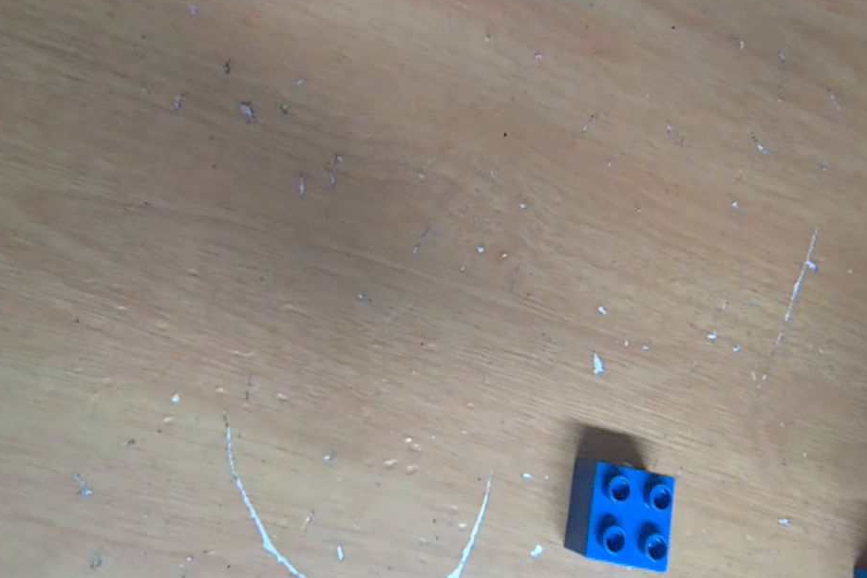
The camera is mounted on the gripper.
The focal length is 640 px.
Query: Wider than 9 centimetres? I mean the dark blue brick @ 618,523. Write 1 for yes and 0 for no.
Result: 0
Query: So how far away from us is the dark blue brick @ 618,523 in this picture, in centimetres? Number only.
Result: 23.3
